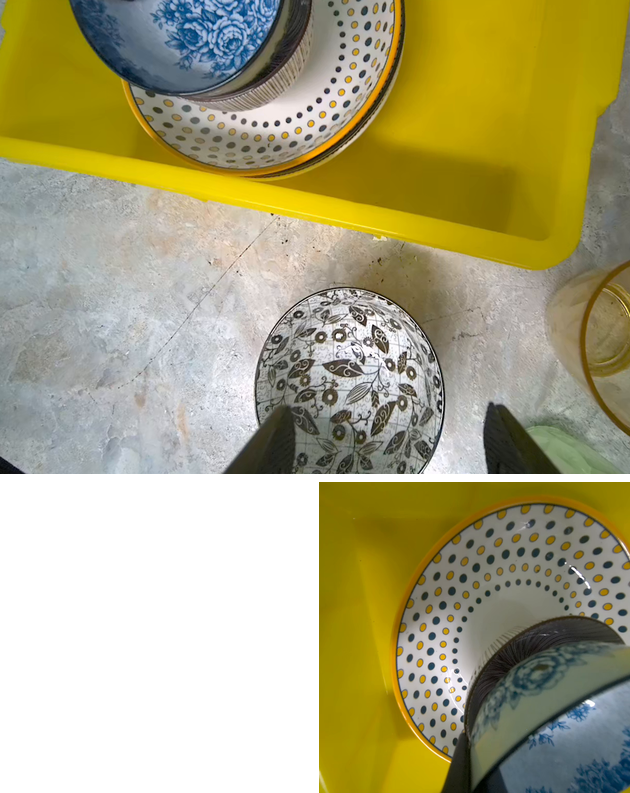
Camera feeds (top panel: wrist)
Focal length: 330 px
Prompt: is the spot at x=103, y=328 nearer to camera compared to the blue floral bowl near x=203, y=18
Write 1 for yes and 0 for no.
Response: 0

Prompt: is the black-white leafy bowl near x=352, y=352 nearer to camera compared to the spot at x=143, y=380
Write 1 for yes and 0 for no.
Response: 1

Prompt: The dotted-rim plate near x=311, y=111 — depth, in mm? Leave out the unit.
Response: 255

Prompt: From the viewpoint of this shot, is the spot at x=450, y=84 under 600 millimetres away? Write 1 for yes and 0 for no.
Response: 1

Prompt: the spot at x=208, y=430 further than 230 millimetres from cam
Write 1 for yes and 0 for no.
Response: 1

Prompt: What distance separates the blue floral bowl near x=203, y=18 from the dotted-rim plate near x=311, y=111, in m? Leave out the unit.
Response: 0.082

